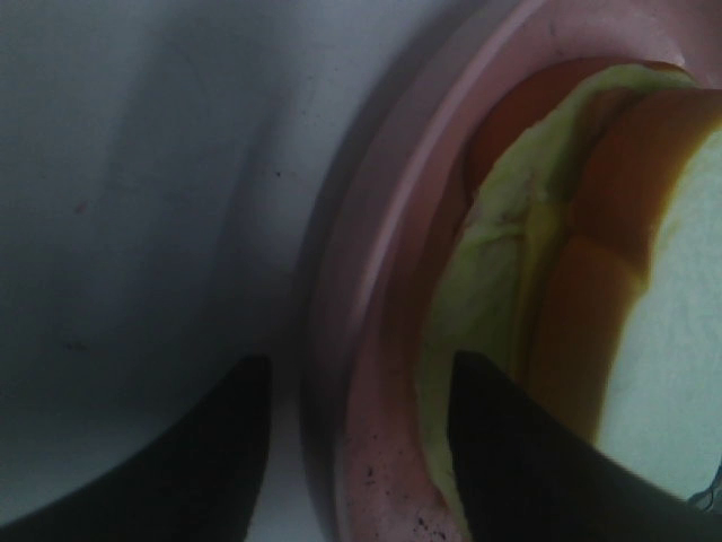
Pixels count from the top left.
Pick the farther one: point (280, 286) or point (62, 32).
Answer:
point (280, 286)
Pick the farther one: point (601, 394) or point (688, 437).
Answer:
point (688, 437)
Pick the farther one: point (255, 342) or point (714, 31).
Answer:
point (714, 31)
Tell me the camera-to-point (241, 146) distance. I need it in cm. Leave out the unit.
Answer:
11.4
